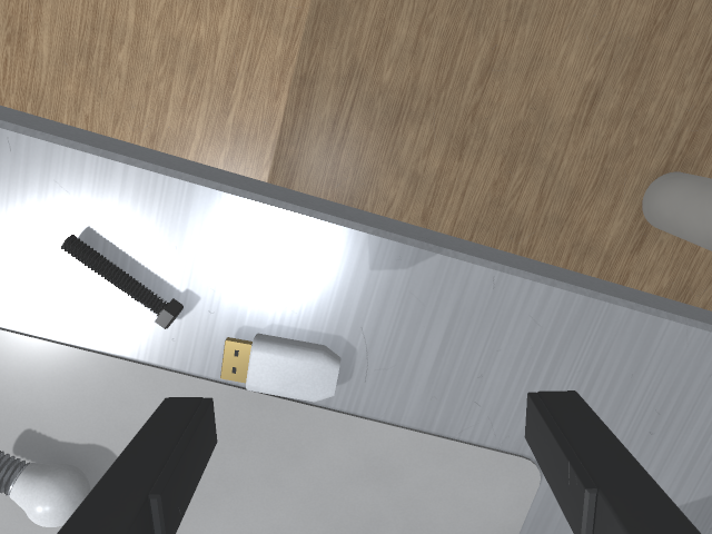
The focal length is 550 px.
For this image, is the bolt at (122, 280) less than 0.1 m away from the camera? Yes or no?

no

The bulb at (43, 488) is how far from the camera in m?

approximately 0.183 m

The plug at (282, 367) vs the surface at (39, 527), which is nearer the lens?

the plug at (282, 367)

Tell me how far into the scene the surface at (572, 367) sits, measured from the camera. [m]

approximately 0.186 m

